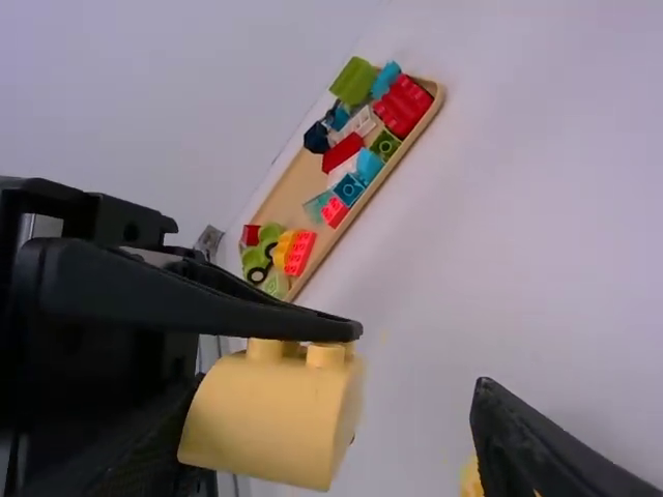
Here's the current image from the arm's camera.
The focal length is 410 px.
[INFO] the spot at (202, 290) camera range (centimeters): 11
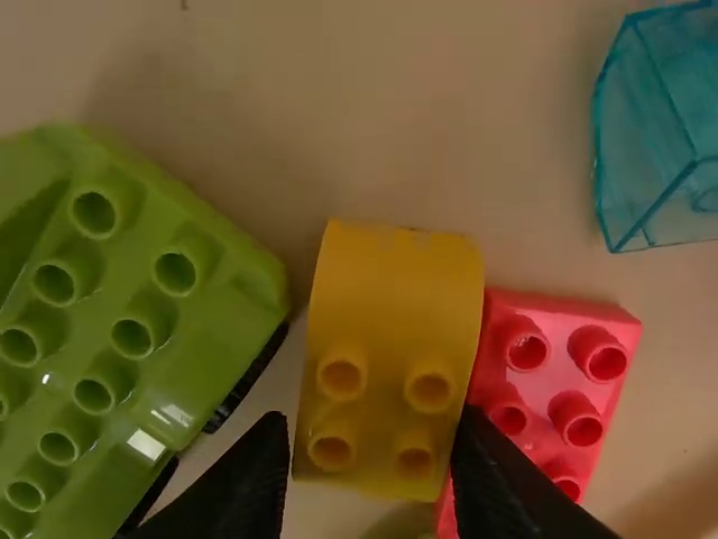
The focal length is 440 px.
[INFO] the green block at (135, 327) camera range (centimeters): 8
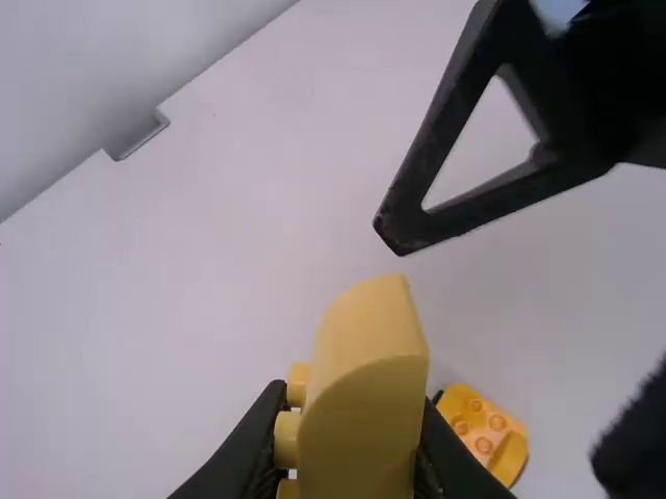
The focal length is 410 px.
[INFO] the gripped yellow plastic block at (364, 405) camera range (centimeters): 7
